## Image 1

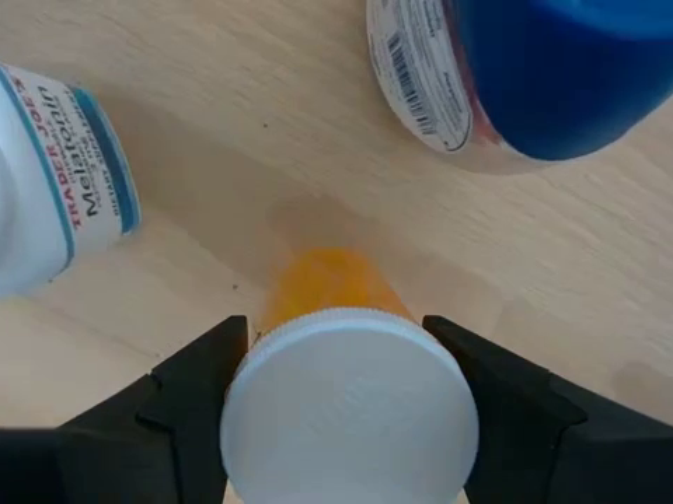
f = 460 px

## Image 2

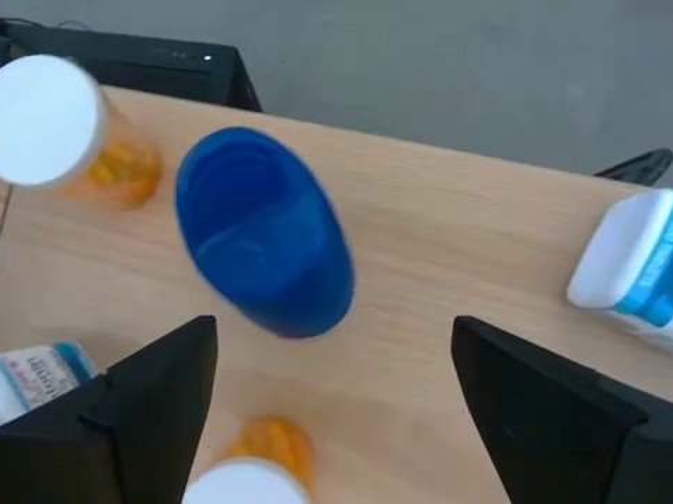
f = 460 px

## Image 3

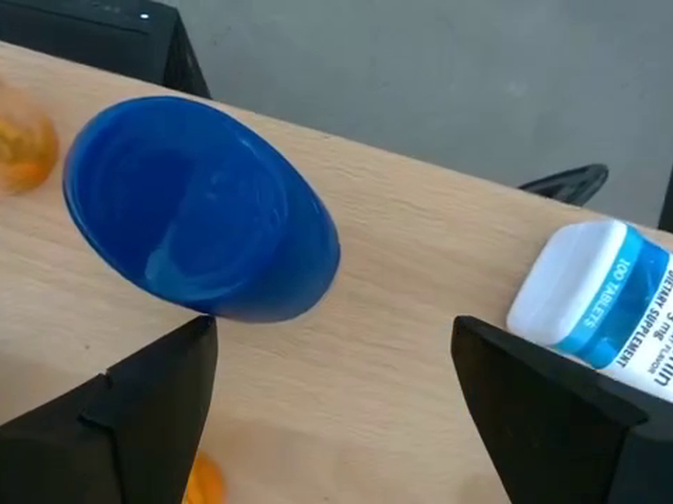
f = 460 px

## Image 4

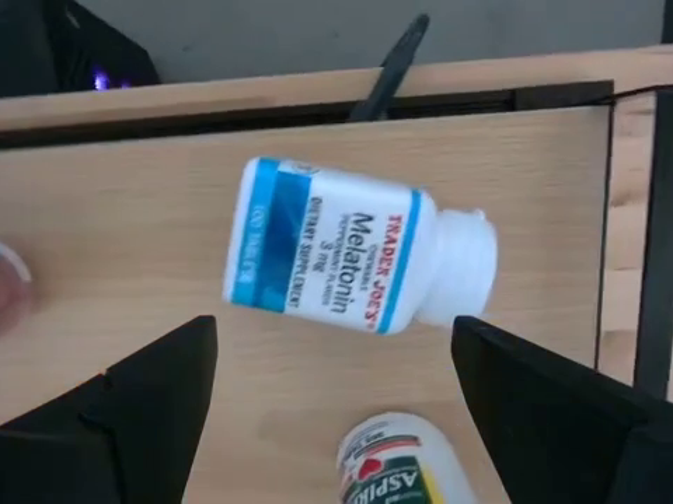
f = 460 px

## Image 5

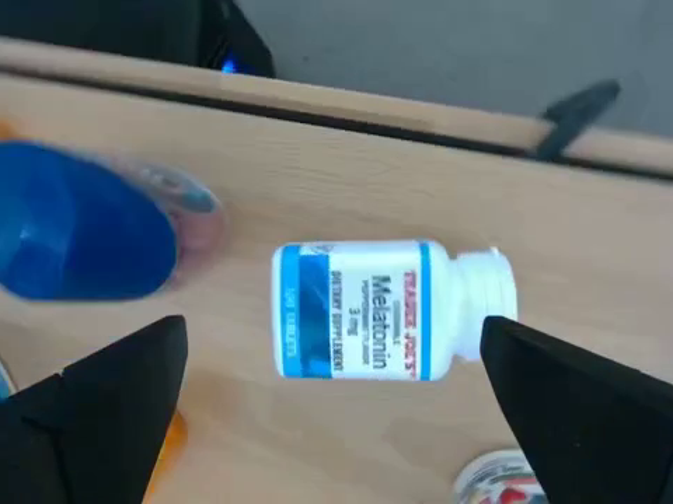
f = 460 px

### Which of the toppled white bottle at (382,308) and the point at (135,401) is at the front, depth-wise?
The point at (135,401) is closer.

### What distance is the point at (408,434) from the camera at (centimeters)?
I'd say 20.4 cm.

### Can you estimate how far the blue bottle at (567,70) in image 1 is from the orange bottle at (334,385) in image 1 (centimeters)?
Approximately 6.2 cm.

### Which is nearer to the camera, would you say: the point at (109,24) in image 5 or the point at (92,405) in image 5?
It's the point at (92,405) in image 5.

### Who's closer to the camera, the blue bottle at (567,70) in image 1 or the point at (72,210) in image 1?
The blue bottle at (567,70) in image 1.

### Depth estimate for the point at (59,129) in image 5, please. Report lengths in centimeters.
It's roughly 20.2 cm from the lens.

